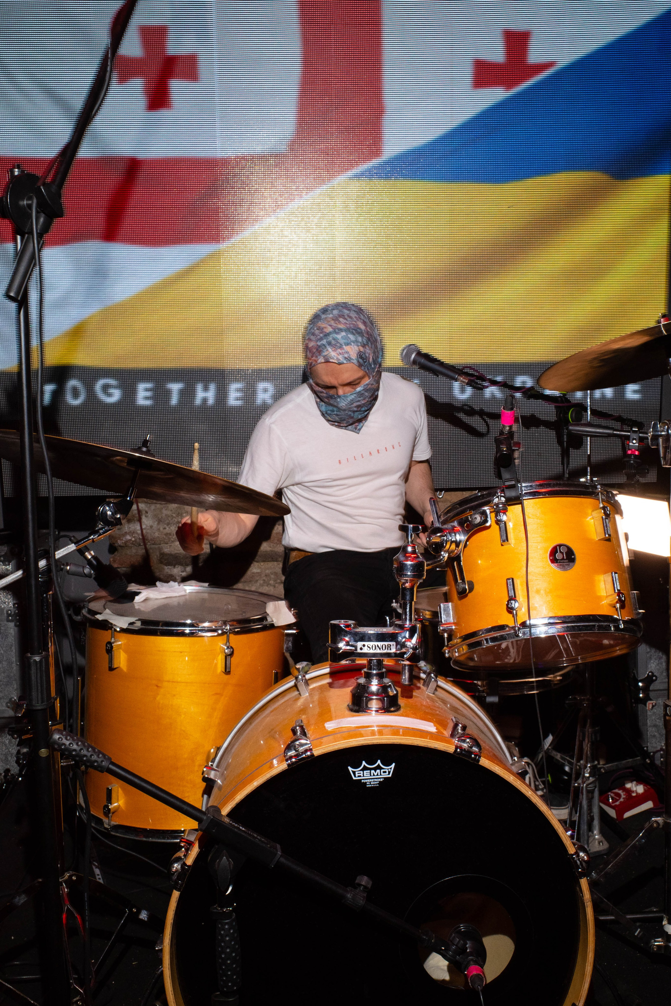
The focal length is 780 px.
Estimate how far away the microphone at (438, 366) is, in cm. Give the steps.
Edges: (403, 347), (471, 384)
Real size parallel to the image plane ≈ 17.1 cm
Size in pixels = √((471 − 403)² + (384 − 347)²) = 77 px
Distance from the camera = focal length × real size ÷ size in pixels = 780 × 17.1 ÷ 77 = 173.2 cm
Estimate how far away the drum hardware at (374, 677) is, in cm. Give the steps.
Edges: (374, 627), (374, 714)
Real size parallel to the image plane ≈ 12.7 cm
Size in pixels = 714 − 627 = 87 px
Distance from the camera = focal length × real size ÷ size in pixels = 780 × 12.7 ÷ 87 = 113.9 cm
